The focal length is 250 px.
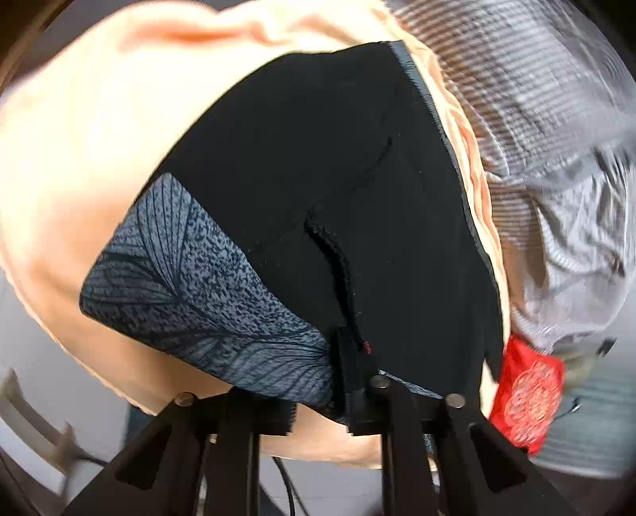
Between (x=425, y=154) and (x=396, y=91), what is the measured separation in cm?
6.5

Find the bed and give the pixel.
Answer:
[72,131]

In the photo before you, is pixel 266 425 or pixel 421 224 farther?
pixel 421 224

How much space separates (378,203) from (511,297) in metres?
0.658

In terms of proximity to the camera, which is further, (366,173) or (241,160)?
(366,173)

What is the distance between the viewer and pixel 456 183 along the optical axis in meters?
0.255

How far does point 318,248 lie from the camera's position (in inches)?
4.72

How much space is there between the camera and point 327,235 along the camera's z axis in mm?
123

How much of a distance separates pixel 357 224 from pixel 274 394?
0.101m

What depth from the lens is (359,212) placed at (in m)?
0.139

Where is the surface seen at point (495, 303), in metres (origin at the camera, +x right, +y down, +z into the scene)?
(0.371, 0.070, 0.425)

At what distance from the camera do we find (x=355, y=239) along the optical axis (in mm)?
137

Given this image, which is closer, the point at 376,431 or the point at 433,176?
the point at 376,431

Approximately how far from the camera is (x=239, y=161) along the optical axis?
92 millimetres

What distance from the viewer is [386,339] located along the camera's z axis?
0.158 m

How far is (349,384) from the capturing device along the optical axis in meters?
0.079

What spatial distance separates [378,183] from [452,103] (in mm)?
277

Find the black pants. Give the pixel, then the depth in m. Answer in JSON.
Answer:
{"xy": [318, 167], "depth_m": 0.117}

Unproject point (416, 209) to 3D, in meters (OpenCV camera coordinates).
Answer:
(0.075, -0.049, 0.179)
